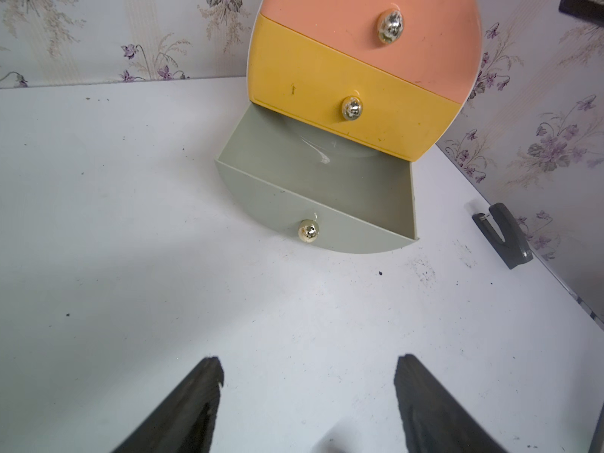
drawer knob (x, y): x=308, y=230
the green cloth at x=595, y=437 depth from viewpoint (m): no green cloth in view
